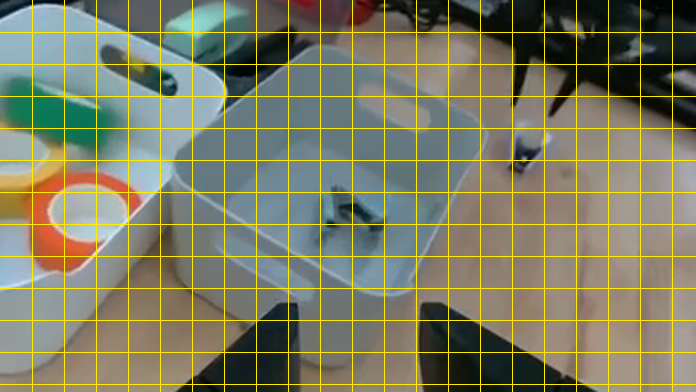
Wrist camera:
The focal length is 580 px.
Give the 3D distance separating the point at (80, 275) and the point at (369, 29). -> 18.4 in
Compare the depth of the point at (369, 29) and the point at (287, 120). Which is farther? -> the point at (369, 29)
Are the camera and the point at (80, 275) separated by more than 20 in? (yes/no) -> no
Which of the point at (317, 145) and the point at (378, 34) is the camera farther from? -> the point at (378, 34)
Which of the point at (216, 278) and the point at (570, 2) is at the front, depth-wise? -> the point at (216, 278)
